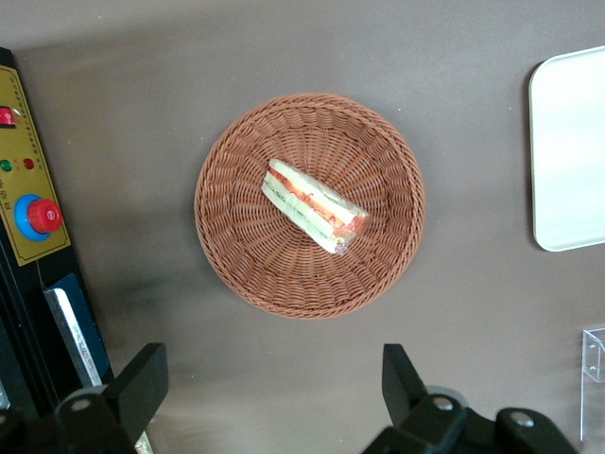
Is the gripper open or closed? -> Open
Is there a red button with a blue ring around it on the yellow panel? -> Yes, the yellow panel has a red button with a blue ring around it.
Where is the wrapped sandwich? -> In the round woven basket
So how far is the surface at (326, 286) from the control box at (33, 200), in inches? -> approximately 15.2 inches
